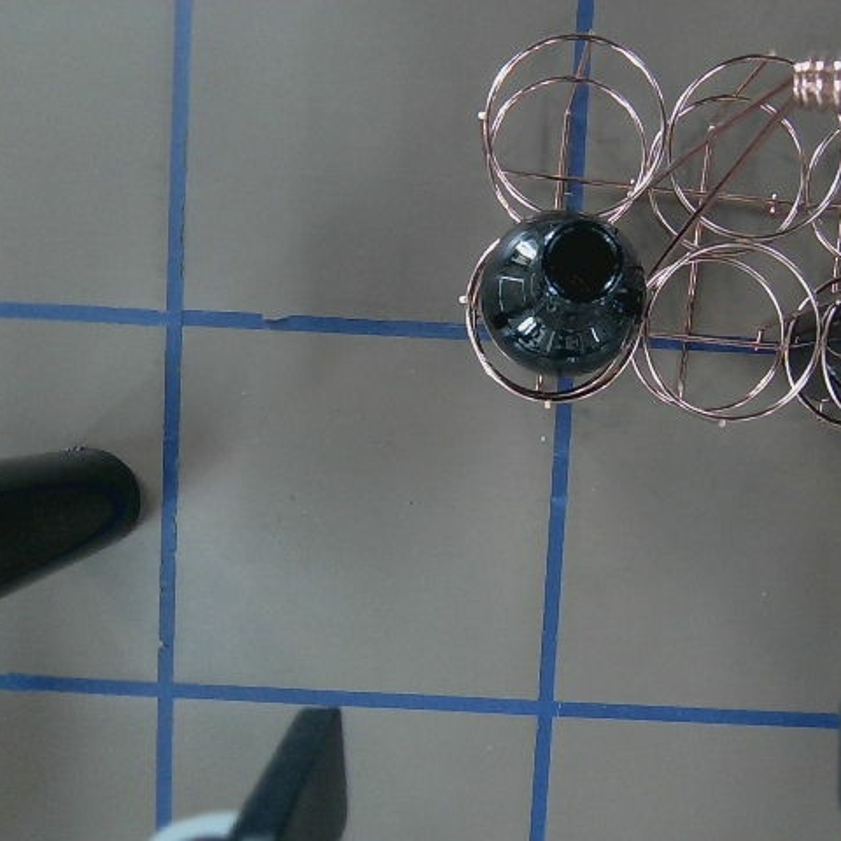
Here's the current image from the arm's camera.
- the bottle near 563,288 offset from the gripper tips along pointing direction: 0.098 m
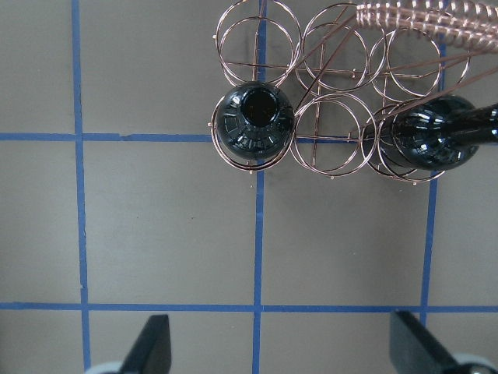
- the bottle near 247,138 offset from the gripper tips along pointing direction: 0.160 m
